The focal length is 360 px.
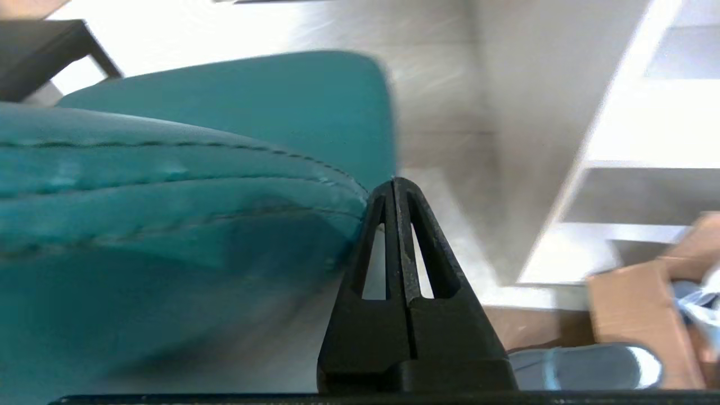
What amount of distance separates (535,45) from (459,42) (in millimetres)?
972

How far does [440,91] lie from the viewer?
4.610ft

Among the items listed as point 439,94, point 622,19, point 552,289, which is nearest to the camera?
point 622,19

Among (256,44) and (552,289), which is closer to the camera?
(552,289)

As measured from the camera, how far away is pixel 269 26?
1.909m

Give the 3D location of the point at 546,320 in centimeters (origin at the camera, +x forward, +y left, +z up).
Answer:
(82.3, -41.3, -25.6)

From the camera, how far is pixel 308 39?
5.827ft

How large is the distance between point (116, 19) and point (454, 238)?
2.427 m

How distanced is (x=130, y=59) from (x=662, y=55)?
211.5cm

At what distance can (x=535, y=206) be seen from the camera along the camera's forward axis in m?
0.701

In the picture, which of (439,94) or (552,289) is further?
(439,94)

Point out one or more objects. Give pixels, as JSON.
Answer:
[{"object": "teal padding", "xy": [169, 169]}]

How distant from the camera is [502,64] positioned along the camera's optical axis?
108.8 cm

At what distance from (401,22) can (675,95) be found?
57.71 inches

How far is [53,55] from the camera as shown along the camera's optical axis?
2.130ft

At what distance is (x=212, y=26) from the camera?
1.973 metres

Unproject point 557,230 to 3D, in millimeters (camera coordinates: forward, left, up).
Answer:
(830, -442, -55)

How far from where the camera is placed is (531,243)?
70.9 cm
